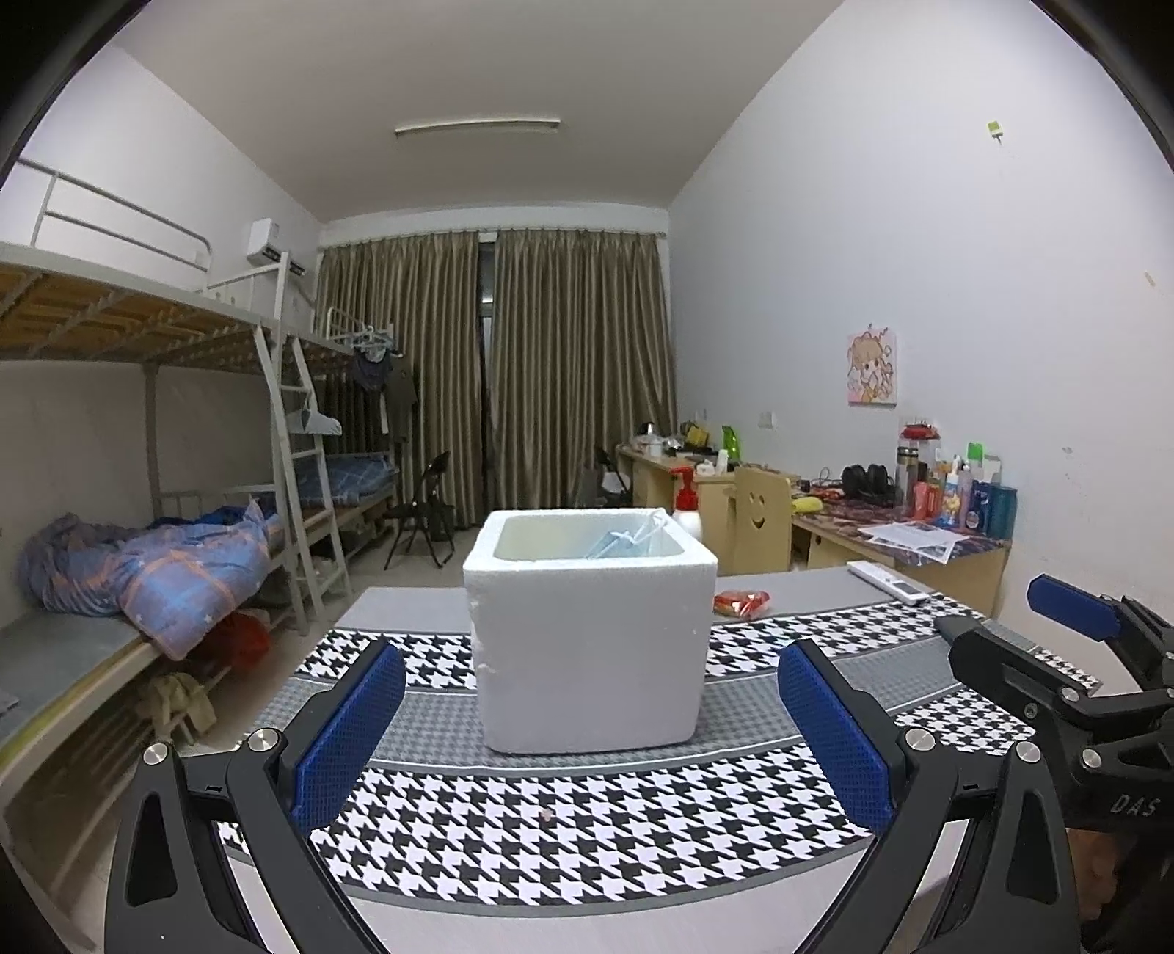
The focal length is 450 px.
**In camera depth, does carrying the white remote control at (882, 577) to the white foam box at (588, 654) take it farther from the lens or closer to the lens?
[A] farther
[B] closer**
[B] closer

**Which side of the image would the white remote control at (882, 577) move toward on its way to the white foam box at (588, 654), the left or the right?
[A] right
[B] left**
[B] left

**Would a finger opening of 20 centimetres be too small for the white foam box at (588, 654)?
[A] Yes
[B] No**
[B] No

